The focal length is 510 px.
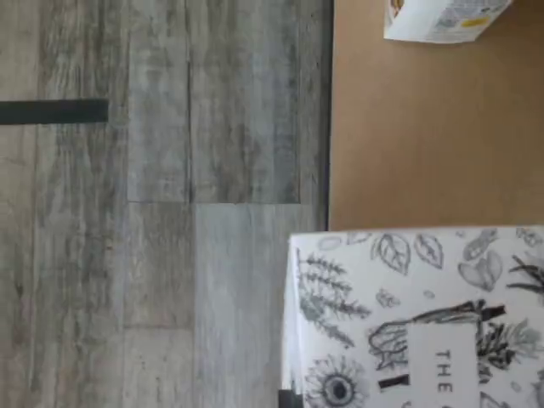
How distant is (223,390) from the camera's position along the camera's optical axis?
15.49 inches

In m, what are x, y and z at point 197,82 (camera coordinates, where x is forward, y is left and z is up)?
(0.404, 0.064, 0.103)

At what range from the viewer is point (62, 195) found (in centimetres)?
40.1

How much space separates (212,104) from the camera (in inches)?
15.88

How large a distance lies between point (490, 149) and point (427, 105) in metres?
0.049

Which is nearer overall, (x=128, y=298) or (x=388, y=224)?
(x=388, y=224)

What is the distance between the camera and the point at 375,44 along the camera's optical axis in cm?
33.0

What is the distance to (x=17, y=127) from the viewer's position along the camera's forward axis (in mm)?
404

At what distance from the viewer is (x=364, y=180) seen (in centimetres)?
32.8

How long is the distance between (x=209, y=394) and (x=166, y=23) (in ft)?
0.952

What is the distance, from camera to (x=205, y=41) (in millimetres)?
406

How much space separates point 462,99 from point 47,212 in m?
0.314

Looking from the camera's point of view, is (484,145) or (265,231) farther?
(265,231)

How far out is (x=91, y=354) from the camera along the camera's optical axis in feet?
1.295

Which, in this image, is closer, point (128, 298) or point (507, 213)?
point (507, 213)

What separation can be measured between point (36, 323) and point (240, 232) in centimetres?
17.1

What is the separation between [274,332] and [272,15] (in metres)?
0.248

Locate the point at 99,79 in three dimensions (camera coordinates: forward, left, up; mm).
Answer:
(404, 141, 105)

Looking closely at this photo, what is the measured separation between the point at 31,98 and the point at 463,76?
0.321 meters

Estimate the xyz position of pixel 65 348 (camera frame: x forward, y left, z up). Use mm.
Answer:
(395, 163, -103)

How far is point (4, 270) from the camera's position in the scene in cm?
39.8
